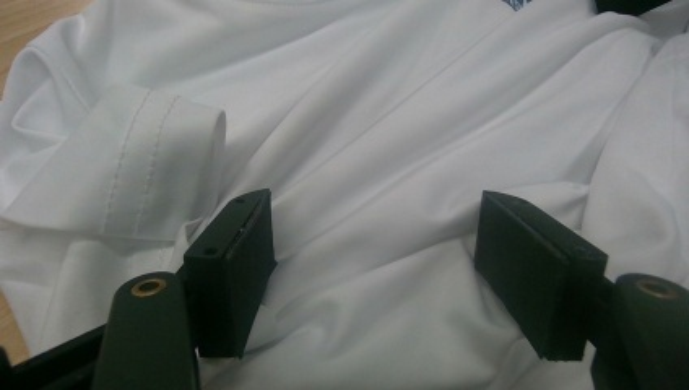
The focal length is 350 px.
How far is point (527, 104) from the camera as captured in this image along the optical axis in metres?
0.13

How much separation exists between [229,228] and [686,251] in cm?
11.8

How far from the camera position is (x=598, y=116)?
12.7 cm

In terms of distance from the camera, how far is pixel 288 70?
0.469 feet

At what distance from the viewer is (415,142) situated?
11.5 centimetres

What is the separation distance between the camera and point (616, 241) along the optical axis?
0.314 feet

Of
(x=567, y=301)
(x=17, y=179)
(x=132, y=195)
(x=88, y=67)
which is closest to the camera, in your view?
(x=567, y=301)

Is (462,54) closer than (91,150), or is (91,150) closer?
(91,150)

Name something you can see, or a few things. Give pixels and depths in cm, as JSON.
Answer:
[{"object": "turned-over hemmed sleeve", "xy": [155, 160], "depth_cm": 9.3}]

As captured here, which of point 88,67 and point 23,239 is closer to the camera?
point 23,239

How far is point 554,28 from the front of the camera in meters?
0.15

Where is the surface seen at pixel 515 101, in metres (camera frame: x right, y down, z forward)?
(0.064, -0.035, 0.132)

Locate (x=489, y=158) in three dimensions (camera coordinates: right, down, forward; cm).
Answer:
(4.5, -1.1, 11.0)

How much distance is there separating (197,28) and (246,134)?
0.223 ft

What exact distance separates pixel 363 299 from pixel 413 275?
0.60 inches

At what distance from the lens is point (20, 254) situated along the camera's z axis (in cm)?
9.9

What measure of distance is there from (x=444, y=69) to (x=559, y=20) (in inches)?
2.57

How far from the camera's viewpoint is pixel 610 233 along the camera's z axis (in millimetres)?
97
